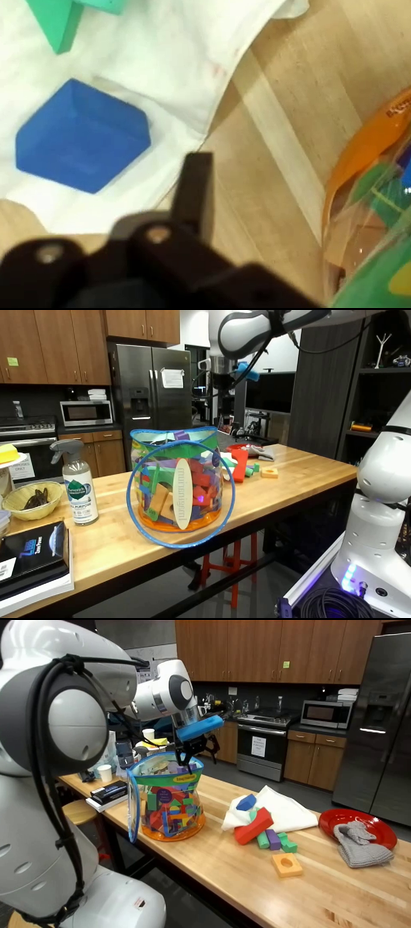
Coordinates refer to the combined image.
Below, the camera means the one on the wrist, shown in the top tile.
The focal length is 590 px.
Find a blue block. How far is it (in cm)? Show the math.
Pixel: (83, 135)
Edge pixels: (31, 117), (131, 162)
Size in pixels = sqrt((131 - 31)^2 + (162 - 117)^2) = 110 px
Physical size: about 8.4 cm
Depth = focal length * physical size / size in pixels = 590 * 8.4 / 110 = 45.1 cm
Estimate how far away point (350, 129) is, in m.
0.467
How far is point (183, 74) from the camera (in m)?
0.420
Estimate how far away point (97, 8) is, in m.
0.419
